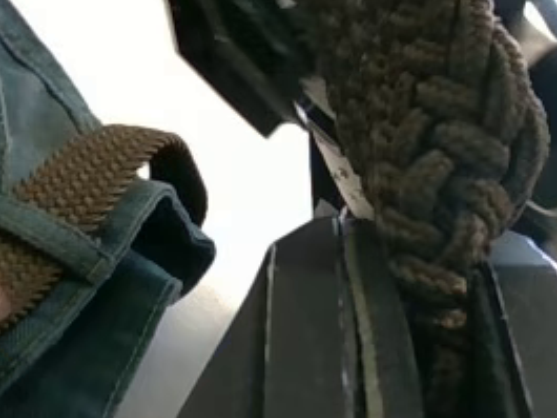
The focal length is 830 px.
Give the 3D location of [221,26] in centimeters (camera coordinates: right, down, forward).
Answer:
(-1.4, -4.6, 20.8)

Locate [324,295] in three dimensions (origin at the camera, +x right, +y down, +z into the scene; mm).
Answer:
(4, 7, 70)

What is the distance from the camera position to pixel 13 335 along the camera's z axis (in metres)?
0.226

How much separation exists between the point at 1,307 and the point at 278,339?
0.582 feet

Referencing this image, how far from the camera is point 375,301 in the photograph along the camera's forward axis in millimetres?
71

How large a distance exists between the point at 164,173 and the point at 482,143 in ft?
0.888

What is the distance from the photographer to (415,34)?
0.078 meters

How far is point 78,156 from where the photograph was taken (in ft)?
0.969

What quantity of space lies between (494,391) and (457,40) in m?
0.033

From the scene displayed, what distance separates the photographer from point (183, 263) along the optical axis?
0.335 metres

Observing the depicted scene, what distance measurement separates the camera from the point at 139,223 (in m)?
0.296

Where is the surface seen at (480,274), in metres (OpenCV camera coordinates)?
(0.018, 0.006, 0.072)

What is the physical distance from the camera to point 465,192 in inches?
2.91

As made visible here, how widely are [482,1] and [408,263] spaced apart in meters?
0.026

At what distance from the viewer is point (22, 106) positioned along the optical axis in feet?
1.011

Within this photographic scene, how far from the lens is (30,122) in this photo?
30.6 centimetres
